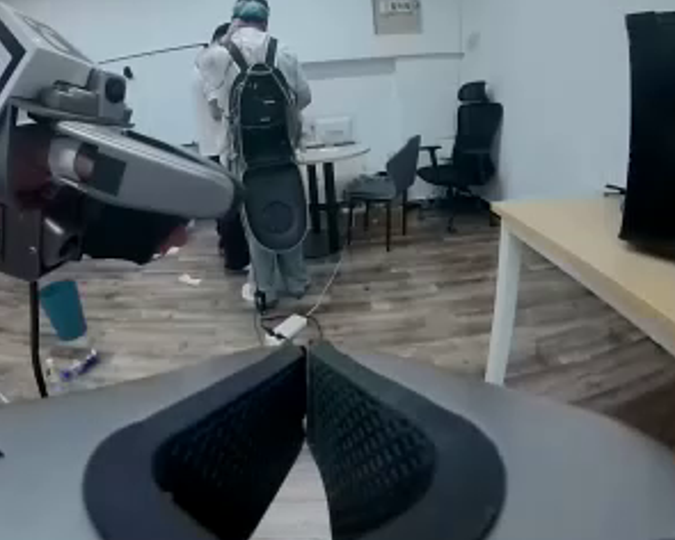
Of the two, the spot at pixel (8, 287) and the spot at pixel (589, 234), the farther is the spot at pixel (8, 287).
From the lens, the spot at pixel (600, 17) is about 121 cm away.
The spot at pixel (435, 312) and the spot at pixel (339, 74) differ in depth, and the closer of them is the spot at pixel (435, 312).
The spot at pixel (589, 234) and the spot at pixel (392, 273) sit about 147 cm from each other.
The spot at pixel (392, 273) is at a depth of 218 cm.
